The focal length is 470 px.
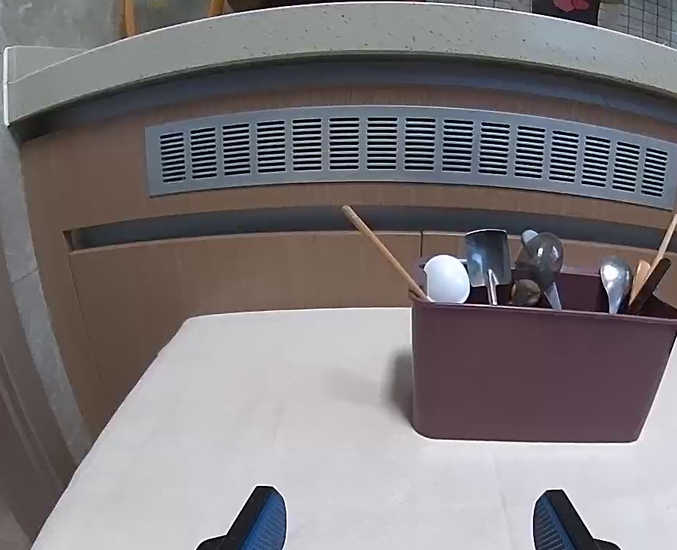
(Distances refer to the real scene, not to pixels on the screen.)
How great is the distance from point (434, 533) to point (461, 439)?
87 mm

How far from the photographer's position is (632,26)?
32.21 inches

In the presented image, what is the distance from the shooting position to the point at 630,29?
822mm

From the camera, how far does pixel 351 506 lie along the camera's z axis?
9.84 inches

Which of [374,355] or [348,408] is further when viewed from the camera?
[374,355]

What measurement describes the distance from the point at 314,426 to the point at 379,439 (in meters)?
0.050

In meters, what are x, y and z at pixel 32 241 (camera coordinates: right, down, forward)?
(-0.413, -0.067, 0.530)

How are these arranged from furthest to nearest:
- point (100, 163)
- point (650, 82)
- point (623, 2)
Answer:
point (623, 2) → point (100, 163) → point (650, 82)

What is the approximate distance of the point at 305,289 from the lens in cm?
51.7

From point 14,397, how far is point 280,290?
373mm

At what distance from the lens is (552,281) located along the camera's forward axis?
0.318 meters

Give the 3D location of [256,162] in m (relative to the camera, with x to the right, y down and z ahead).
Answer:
(-0.087, -0.120, 0.477)

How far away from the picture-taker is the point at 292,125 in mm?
461

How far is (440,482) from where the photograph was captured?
0.863ft

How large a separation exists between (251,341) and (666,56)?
0.526 m

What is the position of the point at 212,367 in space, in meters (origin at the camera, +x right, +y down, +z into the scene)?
(-0.118, 0.081, 0.417)

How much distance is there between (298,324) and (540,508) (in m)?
0.400

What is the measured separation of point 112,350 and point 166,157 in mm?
266

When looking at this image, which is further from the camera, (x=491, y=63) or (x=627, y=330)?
(x=491, y=63)

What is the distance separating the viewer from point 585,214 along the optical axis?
451mm

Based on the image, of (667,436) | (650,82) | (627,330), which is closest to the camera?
(627,330)

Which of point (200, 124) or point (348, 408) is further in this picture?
point (200, 124)

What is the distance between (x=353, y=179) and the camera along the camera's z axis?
1.546 feet
